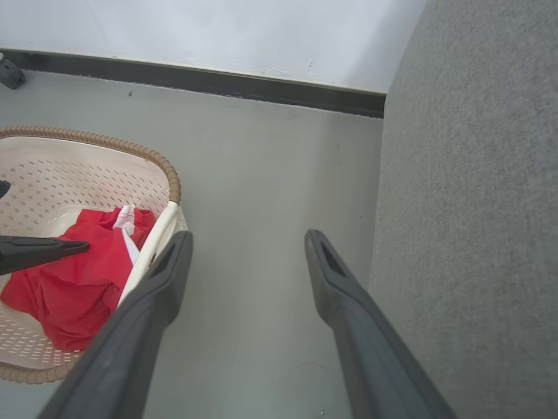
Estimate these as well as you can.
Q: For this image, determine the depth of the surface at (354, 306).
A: 7.7 cm.
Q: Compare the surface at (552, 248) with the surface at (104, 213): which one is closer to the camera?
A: The surface at (552, 248).
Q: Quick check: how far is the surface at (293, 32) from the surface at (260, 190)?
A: 24.0 cm.
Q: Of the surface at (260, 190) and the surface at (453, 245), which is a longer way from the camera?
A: The surface at (260, 190).
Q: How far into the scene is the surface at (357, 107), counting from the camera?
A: 51.2 cm.
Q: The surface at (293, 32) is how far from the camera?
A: 44.4 cm.
